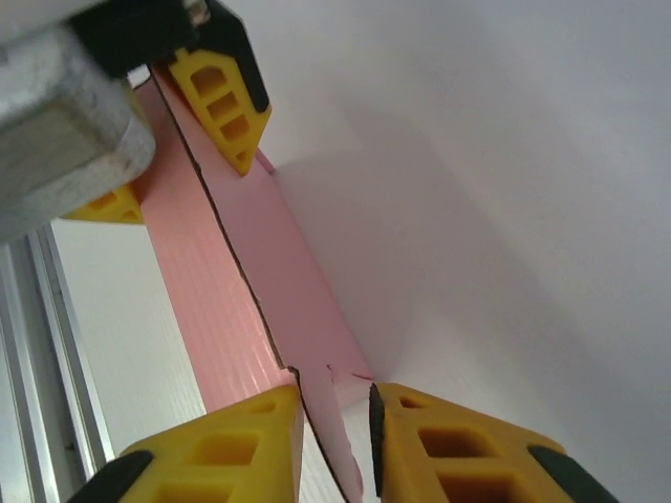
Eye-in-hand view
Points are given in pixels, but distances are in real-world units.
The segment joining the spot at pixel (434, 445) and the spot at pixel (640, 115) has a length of 8.8 in.
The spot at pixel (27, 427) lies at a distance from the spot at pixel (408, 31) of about 13.8 in.
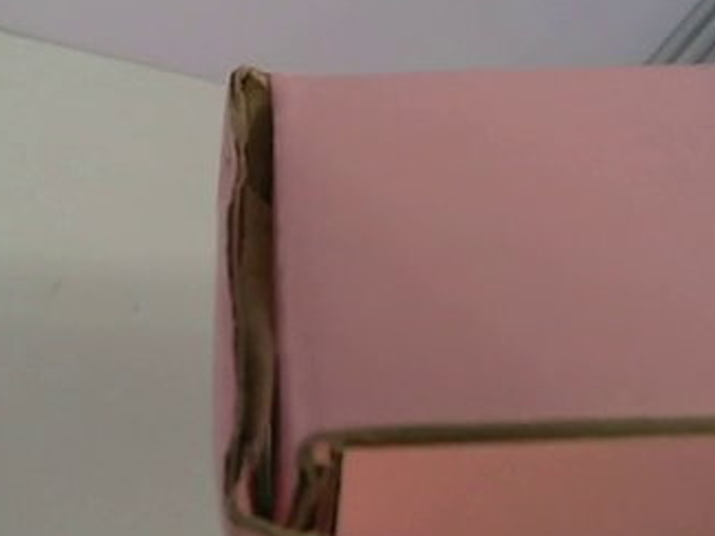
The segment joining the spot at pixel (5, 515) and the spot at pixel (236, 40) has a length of 15.4 in.
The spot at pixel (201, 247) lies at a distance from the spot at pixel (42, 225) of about 3.7 in.
